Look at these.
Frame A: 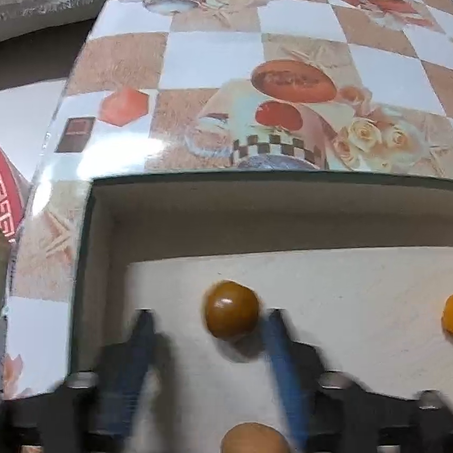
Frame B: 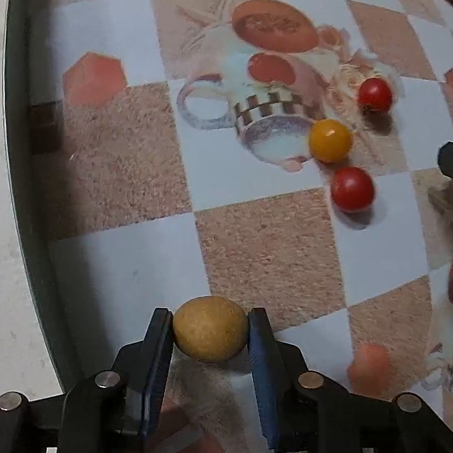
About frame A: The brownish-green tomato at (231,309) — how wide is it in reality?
roughly 2.1 cm
